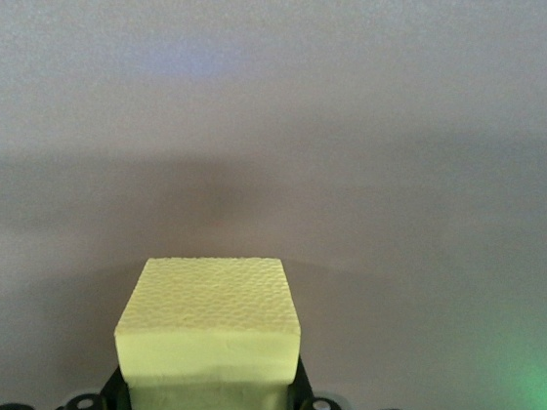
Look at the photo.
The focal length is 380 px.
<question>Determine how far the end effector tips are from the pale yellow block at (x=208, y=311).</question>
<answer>The pale yellow block at (x=208, y=311) is 5.5 centimeters away.</answer>
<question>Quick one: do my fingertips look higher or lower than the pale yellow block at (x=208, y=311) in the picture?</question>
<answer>The fingertips are lower in the picture.</answer>
